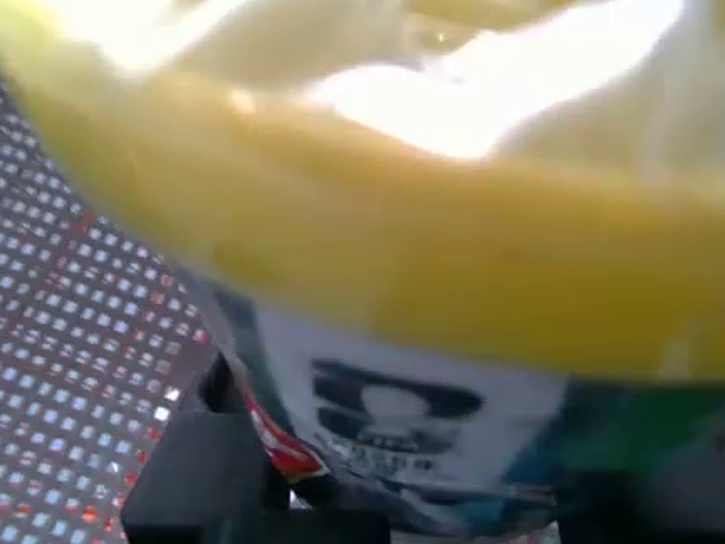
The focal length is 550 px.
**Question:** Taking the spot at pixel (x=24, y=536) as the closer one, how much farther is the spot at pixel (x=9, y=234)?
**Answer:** 0.046 m

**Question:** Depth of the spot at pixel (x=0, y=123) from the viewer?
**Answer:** 0.347 m

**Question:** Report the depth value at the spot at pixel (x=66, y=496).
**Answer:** 0.283 m

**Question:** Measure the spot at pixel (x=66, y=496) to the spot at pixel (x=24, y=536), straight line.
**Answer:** 0.027 m

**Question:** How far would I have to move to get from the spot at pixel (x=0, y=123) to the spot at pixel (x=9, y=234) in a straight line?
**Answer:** 0.077 m

